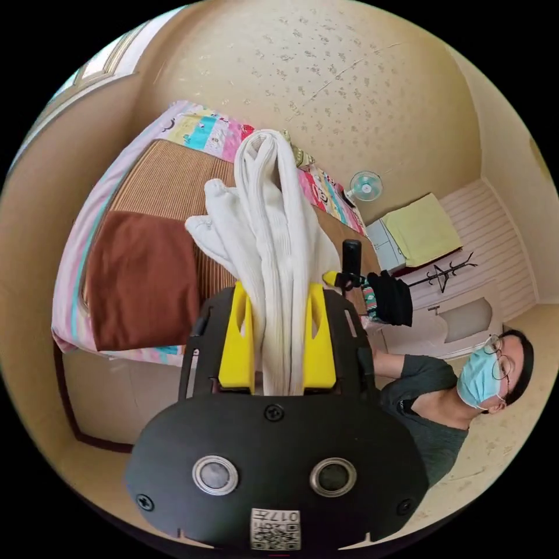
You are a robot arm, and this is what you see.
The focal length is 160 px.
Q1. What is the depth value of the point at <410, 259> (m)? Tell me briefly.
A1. The scene depth at the point at <410, 259> is 1.94 meters.

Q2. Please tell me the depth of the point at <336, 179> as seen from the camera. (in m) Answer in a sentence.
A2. The point at <336, 179> has a depth from the camera of 1.66 meters.

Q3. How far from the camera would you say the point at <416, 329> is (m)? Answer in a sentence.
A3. Judging by eye, the point at <416, 329> is 2.10 meters from the camera.

